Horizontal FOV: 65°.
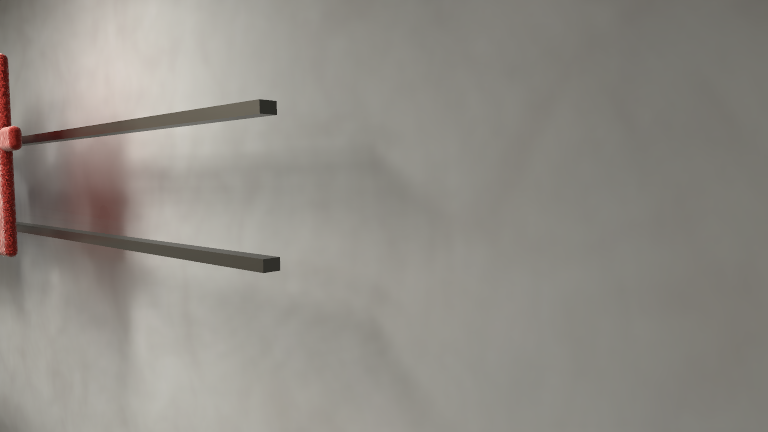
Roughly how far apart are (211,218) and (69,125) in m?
1.489

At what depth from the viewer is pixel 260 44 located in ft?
6.976

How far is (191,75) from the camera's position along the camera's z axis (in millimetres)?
2447

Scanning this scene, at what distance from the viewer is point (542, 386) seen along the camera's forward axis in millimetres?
1451

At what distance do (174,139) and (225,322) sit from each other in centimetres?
81.3

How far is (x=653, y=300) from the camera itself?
4.149 feet

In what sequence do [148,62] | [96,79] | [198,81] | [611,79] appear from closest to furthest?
[611,79] < [198,81] < [148,62] < [96,79]

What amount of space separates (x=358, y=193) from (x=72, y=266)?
2.335 meters

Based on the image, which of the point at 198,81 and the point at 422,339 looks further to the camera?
the point at 198,81

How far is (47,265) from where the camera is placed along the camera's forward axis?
3686 millimetres

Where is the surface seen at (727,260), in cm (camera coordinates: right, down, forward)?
(66.3, 8.6, 116.7)

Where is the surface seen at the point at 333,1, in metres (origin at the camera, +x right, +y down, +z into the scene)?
(-0.156, -0.662, 1.865)

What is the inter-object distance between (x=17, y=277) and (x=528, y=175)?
3904mm

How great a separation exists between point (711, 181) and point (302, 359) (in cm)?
139.3

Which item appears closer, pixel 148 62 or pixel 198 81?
pixel 198 81

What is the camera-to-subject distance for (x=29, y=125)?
3.764 metres

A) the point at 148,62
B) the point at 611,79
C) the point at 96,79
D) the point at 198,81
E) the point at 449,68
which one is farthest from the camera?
the point at 96,79

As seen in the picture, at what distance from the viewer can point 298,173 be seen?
6.643ft

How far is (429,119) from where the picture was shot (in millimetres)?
1638

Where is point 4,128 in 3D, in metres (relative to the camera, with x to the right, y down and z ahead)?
(-1.550, -0.357, 2.467)

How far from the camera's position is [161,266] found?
2.707 metres

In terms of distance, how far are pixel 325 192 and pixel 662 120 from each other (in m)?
1.041

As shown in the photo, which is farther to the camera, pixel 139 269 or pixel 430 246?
pixel 139 269
